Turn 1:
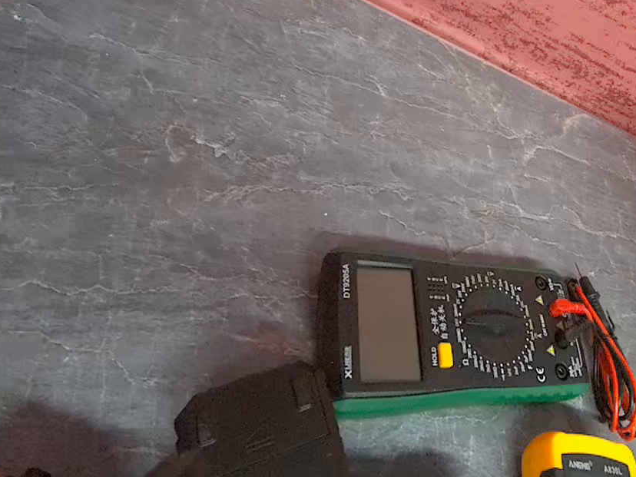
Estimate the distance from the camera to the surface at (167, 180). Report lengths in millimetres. 340 mm
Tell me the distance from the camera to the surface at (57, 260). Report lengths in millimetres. 308 mm
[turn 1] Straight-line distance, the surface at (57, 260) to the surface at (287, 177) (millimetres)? 128 mm
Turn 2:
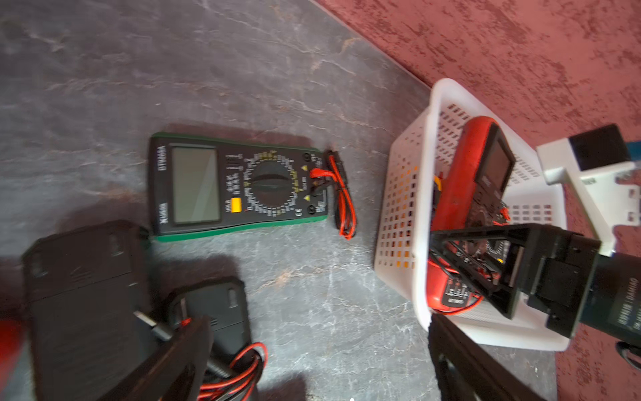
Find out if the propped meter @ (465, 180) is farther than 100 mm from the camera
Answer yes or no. yes
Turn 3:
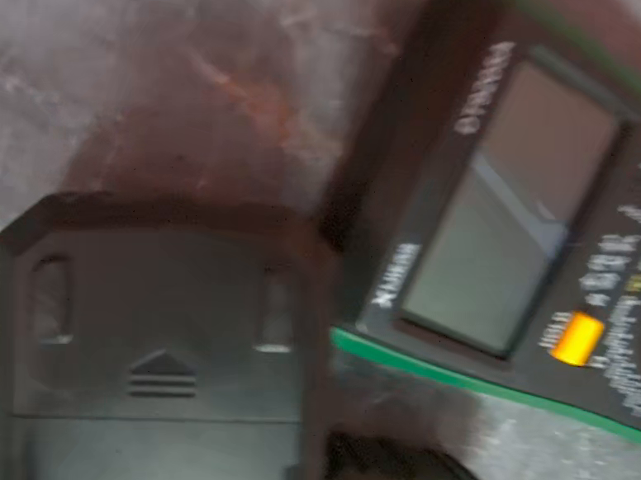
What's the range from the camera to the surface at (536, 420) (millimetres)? 194 mm
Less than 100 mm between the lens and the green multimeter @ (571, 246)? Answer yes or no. no
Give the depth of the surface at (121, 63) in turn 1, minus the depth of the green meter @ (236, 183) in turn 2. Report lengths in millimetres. 160 mm
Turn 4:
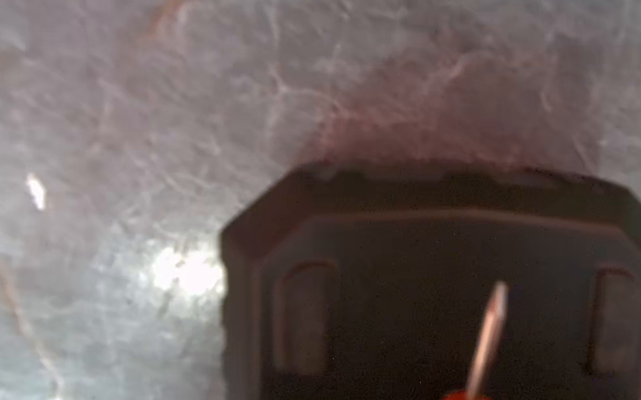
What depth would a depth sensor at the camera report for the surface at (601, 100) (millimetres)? 71 mm
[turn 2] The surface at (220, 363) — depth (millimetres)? 169 mm
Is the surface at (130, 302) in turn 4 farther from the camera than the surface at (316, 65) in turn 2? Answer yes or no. no
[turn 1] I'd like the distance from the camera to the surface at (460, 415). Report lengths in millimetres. 308 mm
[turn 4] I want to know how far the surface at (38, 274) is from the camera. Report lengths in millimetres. 98 mm
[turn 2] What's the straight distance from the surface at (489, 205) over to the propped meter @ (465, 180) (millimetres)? 49 mm
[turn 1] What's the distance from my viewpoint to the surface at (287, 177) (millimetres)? 358 mm
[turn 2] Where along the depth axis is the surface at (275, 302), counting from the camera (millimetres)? 242 mm
